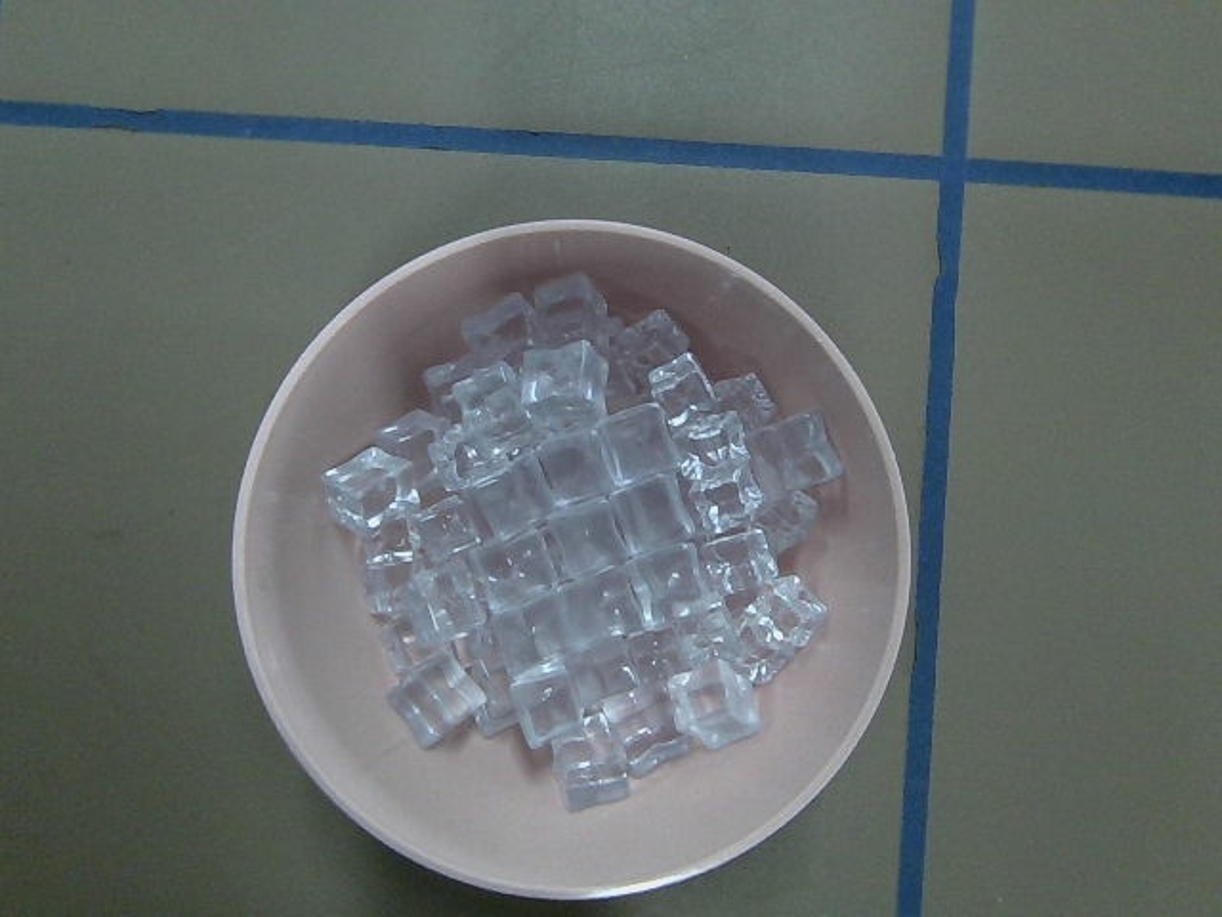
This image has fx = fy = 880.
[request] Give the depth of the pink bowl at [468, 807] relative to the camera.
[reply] 29.7 cm
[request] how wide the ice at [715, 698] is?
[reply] 2.9 cm
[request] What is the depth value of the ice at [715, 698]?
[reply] 30.9 cm
